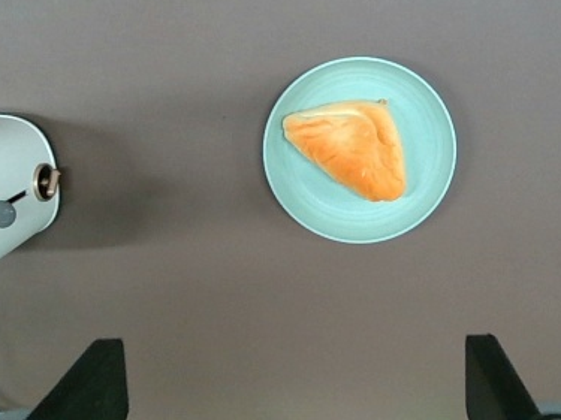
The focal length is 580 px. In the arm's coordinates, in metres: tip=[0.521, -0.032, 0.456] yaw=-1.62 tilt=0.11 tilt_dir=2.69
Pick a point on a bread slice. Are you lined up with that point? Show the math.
Bread slice: pixel (349, 139)
Going straight down, the gripper lands at: (347, 87)
Offset right in the image: about 0.001 m
Offset up in the image: about -0.047 m
Image right, in the arm's axes = (cos(yaw), sin(yaw)) = (cos(-1.62), sin(-1.62)) = (-0.049, -0.999)
Image up, in the arm's axes = (-sin(yaw), cos(yaw)) = (0.999, -0.049)
Move = offset right * image right + offset up * image up = 0.001 * (-0.049, -0.999) + (-0.047) * (0.999, -0.049) = (-0.047, 0.001) m
New position = tip + move = (0.521, -0.032) + (-0.047, 0.001) = (0.474, -0.031) m
Distance to move = sqrt((-0.047)^2 + 0.001^2) = 0.047 m
Lined up (within 0.02 m)? 0.047 >= 0.02, so no
